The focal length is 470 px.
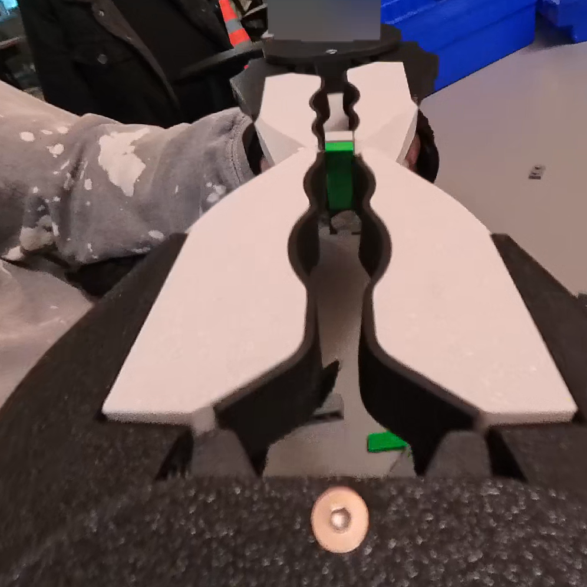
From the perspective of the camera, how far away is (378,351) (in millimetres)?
75

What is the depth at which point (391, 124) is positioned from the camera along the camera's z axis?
16.2 centimetres

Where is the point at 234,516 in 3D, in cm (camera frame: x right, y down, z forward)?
(-0.6, 2.2, 5.7)

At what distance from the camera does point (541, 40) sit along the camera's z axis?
1.763ft

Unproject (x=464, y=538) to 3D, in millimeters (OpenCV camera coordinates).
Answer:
(18, 24, 53)

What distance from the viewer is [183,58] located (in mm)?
1144

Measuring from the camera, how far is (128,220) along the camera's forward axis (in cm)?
39.0

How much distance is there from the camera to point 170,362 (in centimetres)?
7.6

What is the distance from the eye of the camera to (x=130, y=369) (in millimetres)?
76

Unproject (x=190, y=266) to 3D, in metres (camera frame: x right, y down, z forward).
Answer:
(-0.018, -0.006, 0.091)

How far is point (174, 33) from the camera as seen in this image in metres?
1.133

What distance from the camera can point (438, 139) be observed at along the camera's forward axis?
0.437 m
